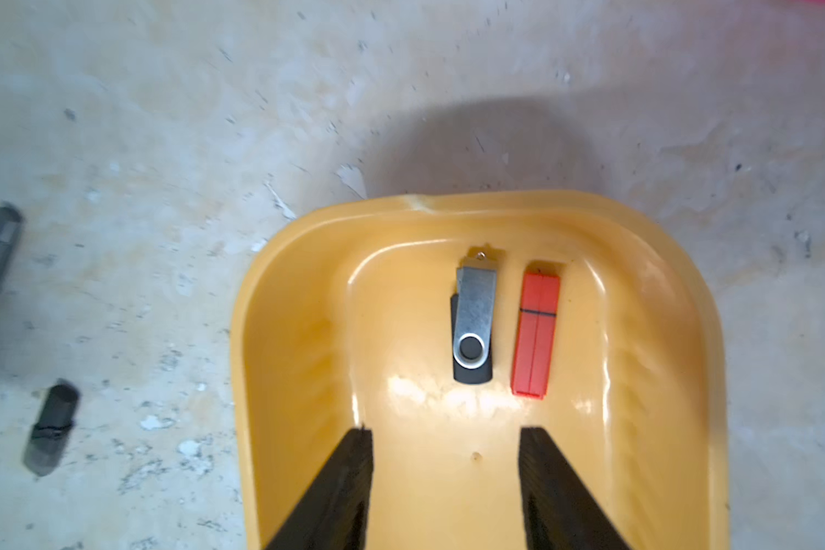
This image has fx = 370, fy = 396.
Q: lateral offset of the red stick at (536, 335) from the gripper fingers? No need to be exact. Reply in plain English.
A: The lateral move that lines the hand up with the red stick at (536, 335) is 48 mm right.
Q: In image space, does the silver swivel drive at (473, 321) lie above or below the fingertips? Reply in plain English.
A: In the frame, the silver swivel drive at (473, 321) is above the fingertips.
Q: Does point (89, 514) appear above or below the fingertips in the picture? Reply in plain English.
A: In the picture, point (89, 514) is below the fingertips.
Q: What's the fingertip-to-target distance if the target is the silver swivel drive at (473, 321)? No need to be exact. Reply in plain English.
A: The distance from the fingertips to the silver swivel drive at (473, 321) is 80 mm.
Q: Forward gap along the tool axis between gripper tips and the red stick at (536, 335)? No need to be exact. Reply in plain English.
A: Counting only the direction the gripper points, the red stick at (536, 335) is ahead of the jaw tips by 71 mm.
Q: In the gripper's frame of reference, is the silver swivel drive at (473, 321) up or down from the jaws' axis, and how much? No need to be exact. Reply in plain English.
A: In gripper coordinates, the vertical correction needed to align with the silver swivel drive at (473, 321) is 20 mm down.
